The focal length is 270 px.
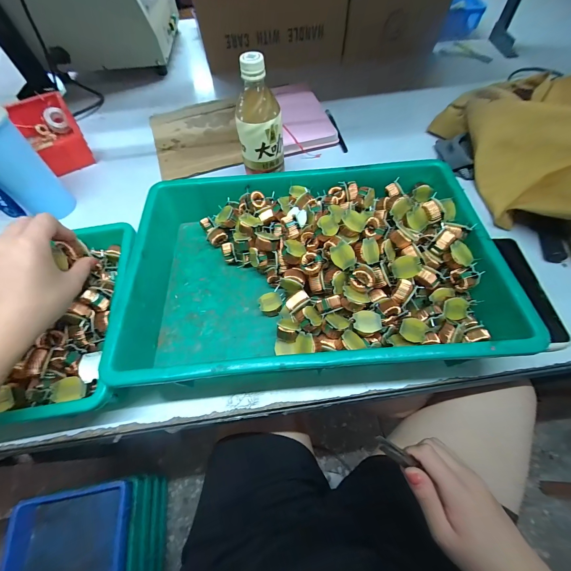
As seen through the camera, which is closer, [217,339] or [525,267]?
[217,339]

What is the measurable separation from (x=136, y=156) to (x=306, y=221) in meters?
0.468

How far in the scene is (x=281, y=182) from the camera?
0.403m

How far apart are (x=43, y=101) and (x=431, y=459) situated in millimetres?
912

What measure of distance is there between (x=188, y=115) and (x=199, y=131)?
8.3 centimetres

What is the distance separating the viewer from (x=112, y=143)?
596mm

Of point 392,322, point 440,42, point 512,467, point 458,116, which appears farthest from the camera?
point 440,42

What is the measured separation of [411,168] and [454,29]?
0.677 metres

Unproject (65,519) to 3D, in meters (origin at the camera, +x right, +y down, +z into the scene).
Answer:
(-0.546, 0.581, 0.670)

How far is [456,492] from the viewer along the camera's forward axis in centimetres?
24.4

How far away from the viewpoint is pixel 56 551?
0.643 meters

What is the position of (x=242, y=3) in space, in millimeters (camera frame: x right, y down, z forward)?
(-99, -650, 623)

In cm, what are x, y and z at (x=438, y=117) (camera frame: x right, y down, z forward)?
(30.2, -33.0, 53.1)

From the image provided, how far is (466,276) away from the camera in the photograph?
1.043 ft

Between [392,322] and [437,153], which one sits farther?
[437,153]

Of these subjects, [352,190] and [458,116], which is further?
[458,116]

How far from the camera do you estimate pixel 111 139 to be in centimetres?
60.1

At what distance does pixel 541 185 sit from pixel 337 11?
2.079 ft

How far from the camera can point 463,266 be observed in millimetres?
320

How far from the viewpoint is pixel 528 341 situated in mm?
257

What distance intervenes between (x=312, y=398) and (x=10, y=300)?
299mm

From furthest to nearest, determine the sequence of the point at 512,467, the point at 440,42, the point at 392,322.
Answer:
the point at 440,42 > the point at 512,467 > the point at 392,322

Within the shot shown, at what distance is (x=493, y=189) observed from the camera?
18.01 inches
